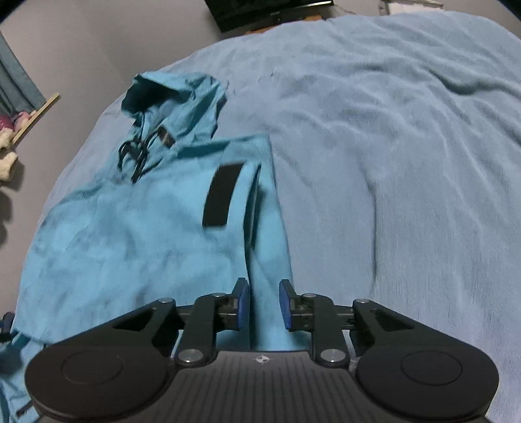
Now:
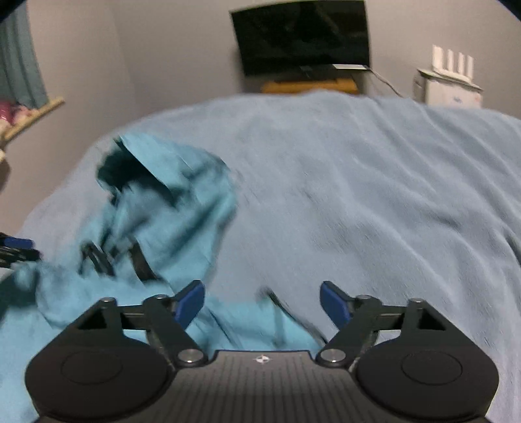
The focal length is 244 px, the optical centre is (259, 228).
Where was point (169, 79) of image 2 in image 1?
[154, 52]
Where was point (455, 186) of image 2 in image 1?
[374, 53]
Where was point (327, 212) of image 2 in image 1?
[278, 79]
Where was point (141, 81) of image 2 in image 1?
[128, 61]
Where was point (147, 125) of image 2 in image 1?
hidden
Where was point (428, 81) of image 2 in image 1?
[389, 4]
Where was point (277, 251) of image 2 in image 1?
[249, 102]
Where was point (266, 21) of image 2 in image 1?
out of view
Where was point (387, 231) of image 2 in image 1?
[315, 76]
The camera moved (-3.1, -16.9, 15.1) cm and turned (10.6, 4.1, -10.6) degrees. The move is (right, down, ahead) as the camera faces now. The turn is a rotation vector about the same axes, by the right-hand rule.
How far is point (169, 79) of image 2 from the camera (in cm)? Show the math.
In image 1: (154, 52)
Lens distortion: too large to triangulate
Estimated depth: about 160.3 cm
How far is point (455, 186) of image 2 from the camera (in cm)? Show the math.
In image 1: (374, 53)
Lens distortion: too large to triangulate
Estimated depth: about 26.3 cm
